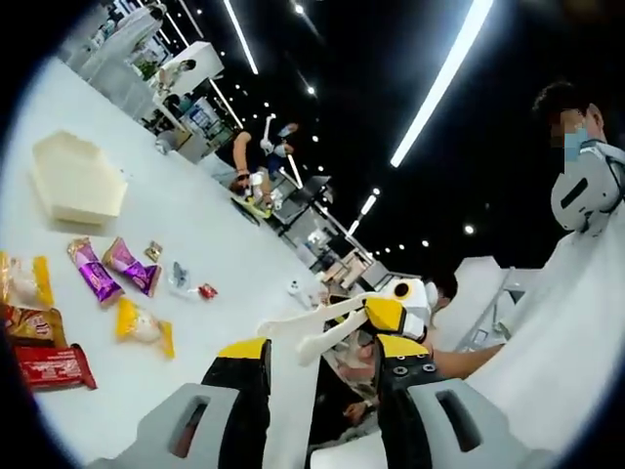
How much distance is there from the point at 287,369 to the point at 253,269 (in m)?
0.38

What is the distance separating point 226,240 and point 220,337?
417mm

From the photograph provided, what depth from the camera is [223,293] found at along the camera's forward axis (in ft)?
1.19

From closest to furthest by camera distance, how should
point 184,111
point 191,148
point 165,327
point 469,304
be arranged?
point 165,327 → point 469,304 → point 184,111 → point 191,148

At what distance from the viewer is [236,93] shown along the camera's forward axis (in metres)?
4.55

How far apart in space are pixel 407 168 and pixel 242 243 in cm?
306.9

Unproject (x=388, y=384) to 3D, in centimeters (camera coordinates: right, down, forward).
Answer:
(2.6, 5.3, 6.0)

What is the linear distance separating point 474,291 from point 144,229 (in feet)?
9.69

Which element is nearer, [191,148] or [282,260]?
[282,260]

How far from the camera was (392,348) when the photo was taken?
8.5 cm

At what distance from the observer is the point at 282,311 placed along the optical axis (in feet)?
1.81

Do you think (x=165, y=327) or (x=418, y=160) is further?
(x=418, y=160)

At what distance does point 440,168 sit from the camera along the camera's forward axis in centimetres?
237.3

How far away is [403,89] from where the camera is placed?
1.83 m

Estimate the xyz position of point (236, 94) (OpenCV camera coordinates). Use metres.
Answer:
(-2.361, -4.322, 4.575)

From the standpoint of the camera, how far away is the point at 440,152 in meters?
2.18

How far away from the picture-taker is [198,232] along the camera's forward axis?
47.7 centimetres
